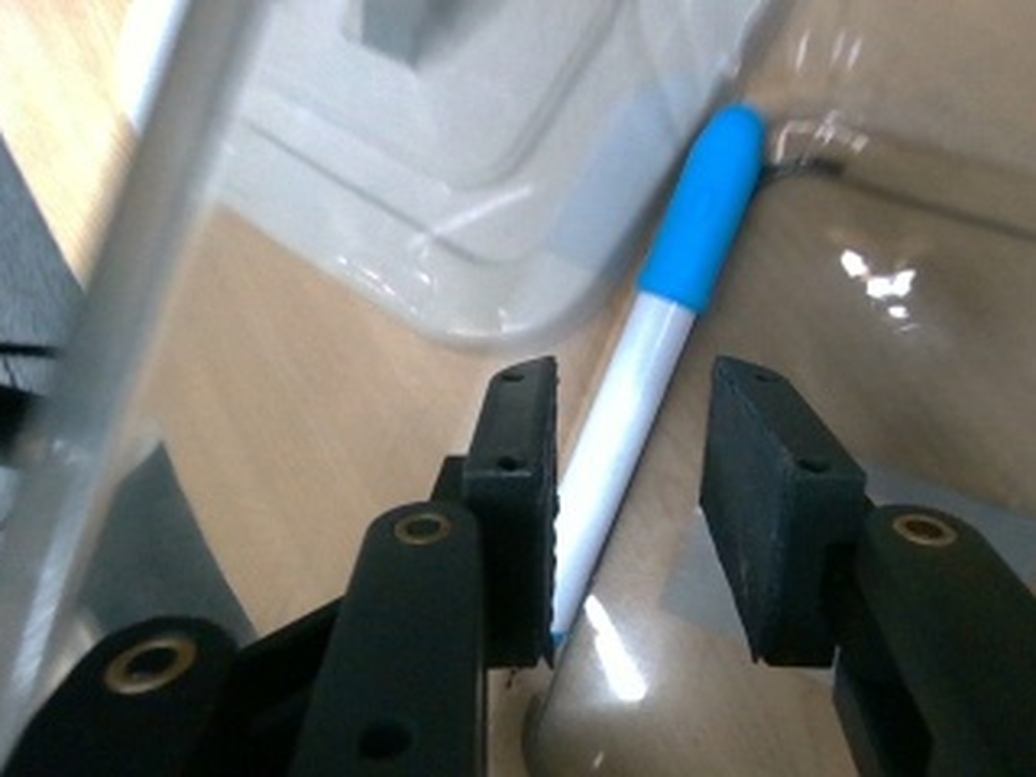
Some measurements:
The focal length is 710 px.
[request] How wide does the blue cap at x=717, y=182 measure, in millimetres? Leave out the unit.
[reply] 16
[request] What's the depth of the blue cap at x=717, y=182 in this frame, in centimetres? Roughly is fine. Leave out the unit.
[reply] 16
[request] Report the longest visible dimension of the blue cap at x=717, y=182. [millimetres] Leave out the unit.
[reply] 47
